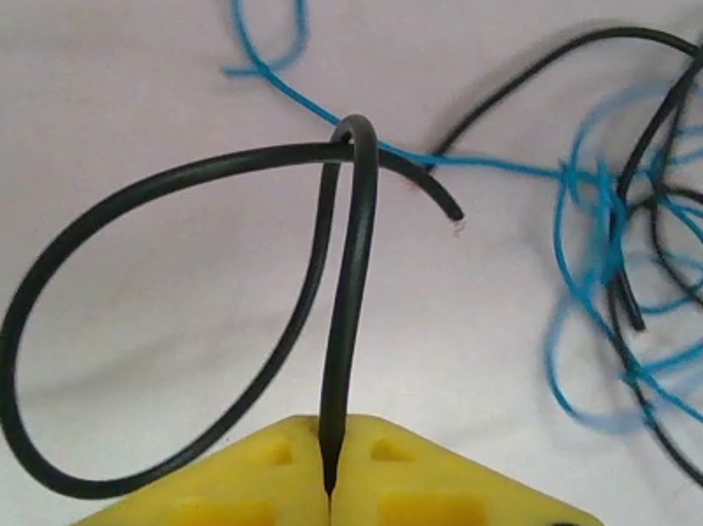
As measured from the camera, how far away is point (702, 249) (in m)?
0.211

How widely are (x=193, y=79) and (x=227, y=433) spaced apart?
0.082 metres

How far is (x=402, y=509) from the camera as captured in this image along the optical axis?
0.243 feet

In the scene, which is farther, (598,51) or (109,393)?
(598,51)

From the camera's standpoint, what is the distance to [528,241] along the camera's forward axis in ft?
0.620

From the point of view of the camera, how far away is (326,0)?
0.558ft

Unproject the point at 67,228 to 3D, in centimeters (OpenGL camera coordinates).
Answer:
(-5.8, 0.7, -13.7)

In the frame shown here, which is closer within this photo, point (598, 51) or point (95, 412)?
point (95, 412)

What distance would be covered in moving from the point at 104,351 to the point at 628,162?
15.2 cm

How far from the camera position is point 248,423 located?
16.0cm

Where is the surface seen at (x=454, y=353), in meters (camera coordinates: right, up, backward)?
(0.026, -0.023, -0.180)

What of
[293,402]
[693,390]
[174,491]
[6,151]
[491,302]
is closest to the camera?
[174,491]

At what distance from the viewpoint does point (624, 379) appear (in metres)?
0.198

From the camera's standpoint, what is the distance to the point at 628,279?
0.201 metres

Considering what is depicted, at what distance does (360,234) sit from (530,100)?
12.1 centimetres

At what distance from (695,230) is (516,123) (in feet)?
0.222

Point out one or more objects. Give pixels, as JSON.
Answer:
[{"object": "blue cable", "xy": [497, 158]}, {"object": "black cable", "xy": [356, 235]}]

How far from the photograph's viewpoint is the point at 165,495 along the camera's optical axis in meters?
0.072
